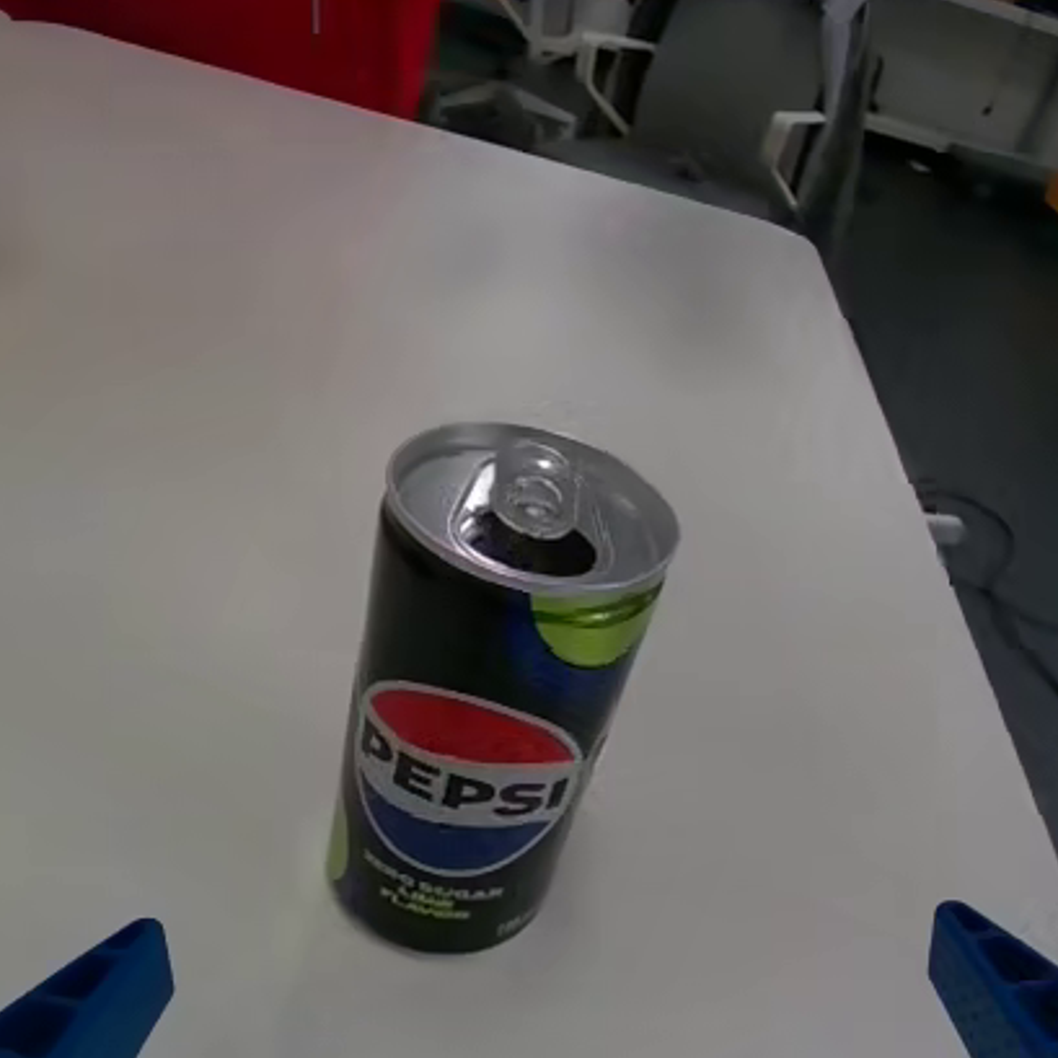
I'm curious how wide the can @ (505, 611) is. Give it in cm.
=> 4.7 cm
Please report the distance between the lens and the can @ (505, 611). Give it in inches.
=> 6.4 in
